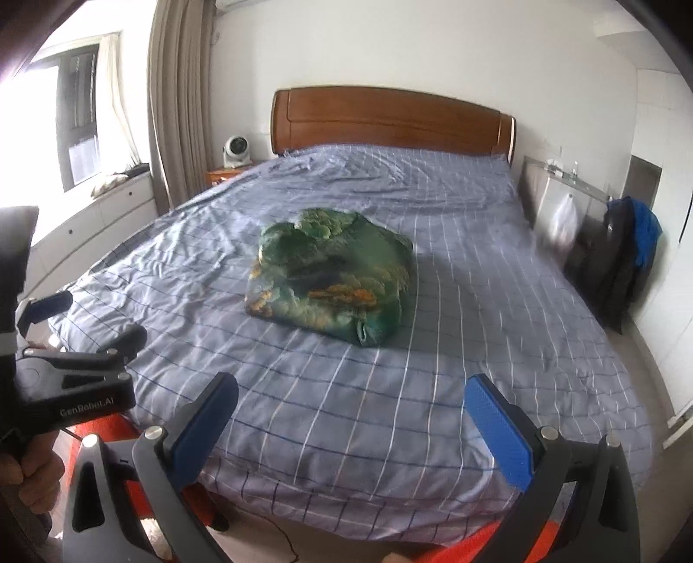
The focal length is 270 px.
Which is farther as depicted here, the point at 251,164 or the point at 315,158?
the point at 251,164

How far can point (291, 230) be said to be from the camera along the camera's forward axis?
43.7 cm

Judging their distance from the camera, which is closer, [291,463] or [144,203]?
[291,463]

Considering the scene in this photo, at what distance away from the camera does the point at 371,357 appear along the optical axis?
42.0 cm

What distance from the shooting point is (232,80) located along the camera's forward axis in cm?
160.3

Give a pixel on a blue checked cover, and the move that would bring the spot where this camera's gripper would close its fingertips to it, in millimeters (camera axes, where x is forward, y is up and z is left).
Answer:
(455,347), offset (316, -55, -185)

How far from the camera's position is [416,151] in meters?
1.557

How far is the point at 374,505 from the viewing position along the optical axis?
0.818 ft

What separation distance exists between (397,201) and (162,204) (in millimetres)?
1941

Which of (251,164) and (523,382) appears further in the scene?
(251,164)

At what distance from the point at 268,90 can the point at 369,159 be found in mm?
1200

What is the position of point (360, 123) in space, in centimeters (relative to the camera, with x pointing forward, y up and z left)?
(159.7, 121.2, -6.7)

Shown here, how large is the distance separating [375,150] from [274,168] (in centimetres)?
65.2

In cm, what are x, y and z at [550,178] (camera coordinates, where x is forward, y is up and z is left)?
(125.0, 76.4, -130.0)

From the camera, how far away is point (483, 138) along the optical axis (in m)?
1.480

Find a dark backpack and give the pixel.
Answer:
[620, 260]

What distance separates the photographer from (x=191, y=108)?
1.578 m

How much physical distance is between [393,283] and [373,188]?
0.904 meters

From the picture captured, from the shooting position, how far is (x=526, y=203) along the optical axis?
160.2 cm
